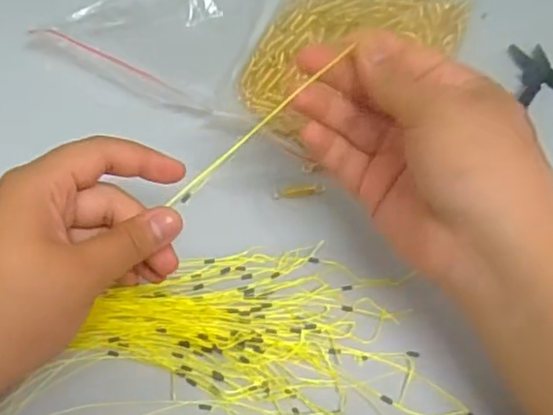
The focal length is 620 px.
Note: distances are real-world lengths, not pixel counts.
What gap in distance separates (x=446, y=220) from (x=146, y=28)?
0.970ft

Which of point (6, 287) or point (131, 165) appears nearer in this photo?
point (6, 287)

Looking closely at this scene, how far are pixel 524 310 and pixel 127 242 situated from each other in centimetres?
16.7

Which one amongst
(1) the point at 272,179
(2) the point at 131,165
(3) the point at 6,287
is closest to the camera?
(3) the point at 6,287

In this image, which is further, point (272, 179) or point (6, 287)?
point (272, 179)

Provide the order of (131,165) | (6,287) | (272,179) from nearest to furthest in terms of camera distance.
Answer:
(6,287)
(131,165)
(272,179)

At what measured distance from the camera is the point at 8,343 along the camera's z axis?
224mm

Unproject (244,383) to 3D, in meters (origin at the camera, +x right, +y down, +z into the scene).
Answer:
(-0.017, 0.088, 0.302)

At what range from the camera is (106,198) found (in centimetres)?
29.1

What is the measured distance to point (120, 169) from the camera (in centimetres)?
29.0

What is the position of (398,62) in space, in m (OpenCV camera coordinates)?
(0.053, -0.064, 0.306)

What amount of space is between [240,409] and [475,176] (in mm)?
147

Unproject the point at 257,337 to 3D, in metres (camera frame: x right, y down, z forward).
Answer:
(-0.011, 0.068, 0.318)

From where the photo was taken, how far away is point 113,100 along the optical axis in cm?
44.9

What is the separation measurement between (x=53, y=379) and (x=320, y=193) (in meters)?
0.20

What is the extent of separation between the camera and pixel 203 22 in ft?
1.58

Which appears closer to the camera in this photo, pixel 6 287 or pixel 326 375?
pixel 6 287

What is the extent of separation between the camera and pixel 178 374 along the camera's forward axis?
0.30 meters

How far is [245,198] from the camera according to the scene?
393mm

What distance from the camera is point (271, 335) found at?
32.2 centimetres

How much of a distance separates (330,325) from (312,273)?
0.115 ft

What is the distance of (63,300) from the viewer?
9.44 inches

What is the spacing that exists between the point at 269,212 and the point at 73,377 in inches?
6.36
